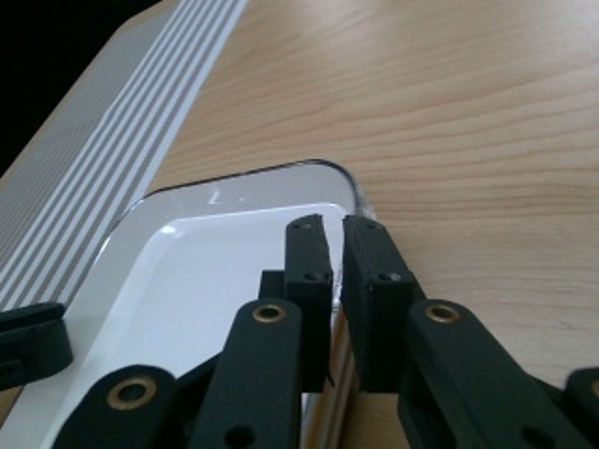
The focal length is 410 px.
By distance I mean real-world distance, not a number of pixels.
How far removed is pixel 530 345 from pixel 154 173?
259 mm

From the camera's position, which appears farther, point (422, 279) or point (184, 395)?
point (422, 279)

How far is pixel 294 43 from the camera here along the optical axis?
299 mm

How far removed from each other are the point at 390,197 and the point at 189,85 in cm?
25.2

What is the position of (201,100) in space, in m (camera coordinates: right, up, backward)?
(-0.079, 0.101, -0.328)

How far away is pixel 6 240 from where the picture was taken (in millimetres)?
372

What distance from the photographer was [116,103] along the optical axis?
1.406 feet

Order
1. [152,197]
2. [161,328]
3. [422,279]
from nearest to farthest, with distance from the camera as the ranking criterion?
[422,279] < [161,328] < [152,197]

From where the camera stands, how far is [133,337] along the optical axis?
19.4cm

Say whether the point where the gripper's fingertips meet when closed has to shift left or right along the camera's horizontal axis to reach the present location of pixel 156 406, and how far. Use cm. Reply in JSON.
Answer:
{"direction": "left", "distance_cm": 2.7}

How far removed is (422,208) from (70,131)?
0.441m

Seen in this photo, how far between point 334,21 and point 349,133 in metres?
0.124

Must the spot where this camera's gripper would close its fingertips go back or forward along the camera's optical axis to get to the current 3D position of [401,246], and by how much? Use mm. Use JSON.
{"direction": "forward", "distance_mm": 45}

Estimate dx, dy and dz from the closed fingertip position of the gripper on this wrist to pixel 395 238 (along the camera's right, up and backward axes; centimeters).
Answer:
(2.9, 0.1, -4.8)

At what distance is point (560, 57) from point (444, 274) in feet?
0.357

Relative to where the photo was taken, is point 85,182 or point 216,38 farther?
point 216,38

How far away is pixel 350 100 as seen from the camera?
0.226 m

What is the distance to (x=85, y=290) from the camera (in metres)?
0.202

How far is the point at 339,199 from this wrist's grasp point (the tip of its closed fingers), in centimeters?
6.2

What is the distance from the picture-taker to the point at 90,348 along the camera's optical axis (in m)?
0.196

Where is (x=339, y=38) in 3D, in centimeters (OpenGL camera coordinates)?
(2.7, 12.4, -27.1)

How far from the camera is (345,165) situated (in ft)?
0.654

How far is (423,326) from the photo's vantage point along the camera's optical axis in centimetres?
6.7

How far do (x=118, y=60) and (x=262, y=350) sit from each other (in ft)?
1.854

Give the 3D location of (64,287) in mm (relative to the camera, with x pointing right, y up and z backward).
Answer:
(-157, -42, -271)

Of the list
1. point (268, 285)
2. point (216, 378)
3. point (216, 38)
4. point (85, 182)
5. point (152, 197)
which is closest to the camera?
point (216, 378)

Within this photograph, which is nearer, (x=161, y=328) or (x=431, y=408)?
(x=431, y=408)
